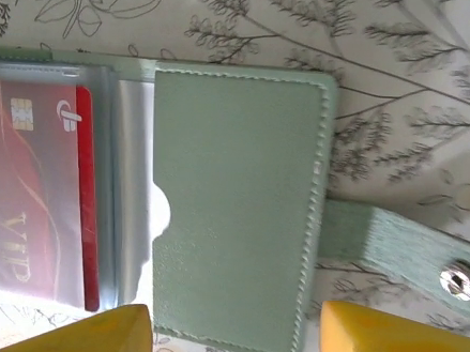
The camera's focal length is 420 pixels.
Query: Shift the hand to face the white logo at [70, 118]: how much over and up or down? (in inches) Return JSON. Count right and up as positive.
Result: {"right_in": -2.2, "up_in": 1.0}
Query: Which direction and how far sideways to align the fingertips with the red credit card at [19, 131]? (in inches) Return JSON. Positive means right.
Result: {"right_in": -3.0}
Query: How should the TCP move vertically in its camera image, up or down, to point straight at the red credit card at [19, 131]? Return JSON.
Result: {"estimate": "up"}
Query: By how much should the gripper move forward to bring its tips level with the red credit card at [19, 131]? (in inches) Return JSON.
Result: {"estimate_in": 2.8}
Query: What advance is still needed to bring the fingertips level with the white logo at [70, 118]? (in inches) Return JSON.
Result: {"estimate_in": 2.6}
